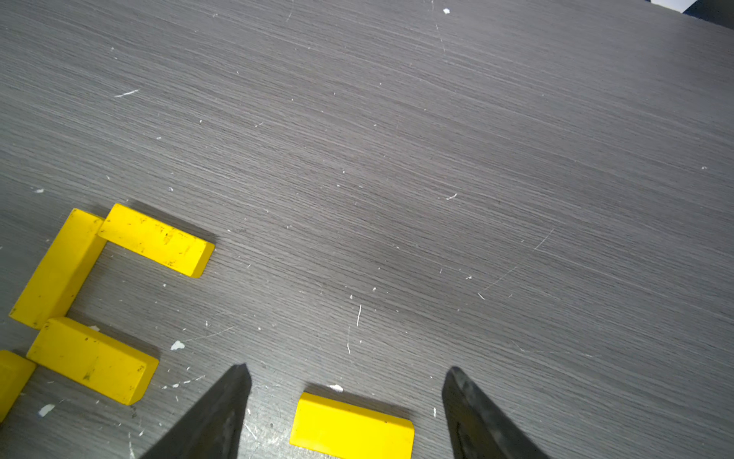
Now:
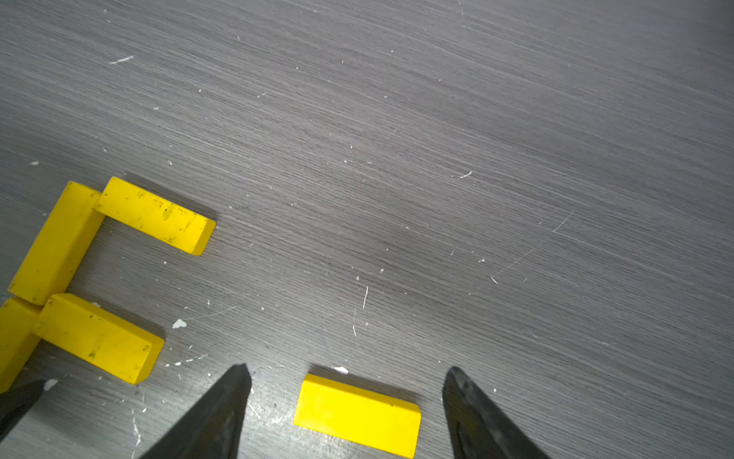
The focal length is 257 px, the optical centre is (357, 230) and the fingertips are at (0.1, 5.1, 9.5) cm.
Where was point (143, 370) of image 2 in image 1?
[138, 390]
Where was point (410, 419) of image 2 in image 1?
[404, 435]
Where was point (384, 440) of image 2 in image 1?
[378, 456]
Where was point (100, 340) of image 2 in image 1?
[95, 362]
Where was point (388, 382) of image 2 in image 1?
[381, 399]
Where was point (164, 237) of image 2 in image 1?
[165, 260]
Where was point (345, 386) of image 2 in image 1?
[340, 403]
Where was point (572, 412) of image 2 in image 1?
[560, 424]
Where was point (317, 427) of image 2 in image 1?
[313, 446]
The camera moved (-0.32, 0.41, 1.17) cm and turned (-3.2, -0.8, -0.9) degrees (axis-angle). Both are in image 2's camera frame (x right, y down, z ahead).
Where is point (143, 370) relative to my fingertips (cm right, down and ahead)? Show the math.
In image 1: (138, 390)
Lens distortion: small
Corrected for the turn = (138, 390) rotated by (3.2, 0.8, 0.9) degrees = (149, 366)
Shift in x = 149 − 143 = 6 px, too small to triangulate
Estimated depth ≈ 19.6 cm
Right of the camera ≈ -16.3 cm
Down from the camera ≈ 9.9 cm
Offset = (right, down, depth) − fingertips = (-16.3, 9.9, 19.6) − (0.1, 5.1, 9.5) = (-16.4, 4.8, 10.1) cm
Is that point where the fingertips would close? no
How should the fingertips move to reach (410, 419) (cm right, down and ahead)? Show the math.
In image 1: (404, 435)
Lens distortion: small
Corrected for the turn = (404, 435) rotated by (3.2, 0.8, 0.9) degrees = (403, 414)
Shift in x = 403 − 410 = -7 px, too small to triangulate
Estimated depth ≈ 18.4 cm
Right of the camera ≈ 3.8 cm
Down from the camera ≈ 12.6 cm
Offset = (right, down, depth) − fingertips = (3.8, 12.6, 18.4) − (0.1, 5.1, 9.5) = (3.7, 7.5, 8.9) cm
Is that point where the fingertips would close? no
